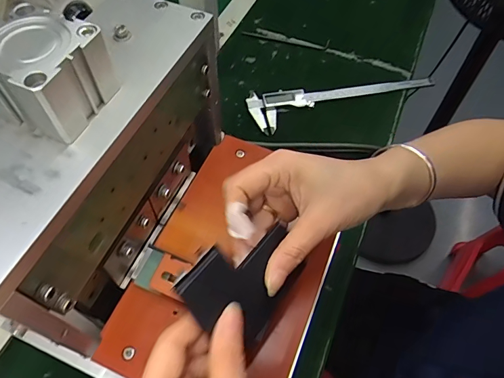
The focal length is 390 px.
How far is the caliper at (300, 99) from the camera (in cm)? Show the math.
Edge pixels: (245, 100), (434, 85)
True size ≈ 27.8 cm
Size in pixels = sqrt((434 - 245)^2 + (100 - 85)^2) = 190 px
Distance = focal length * true size / size in pixels = 390 * 27.8 / 190 = 57.1 cm
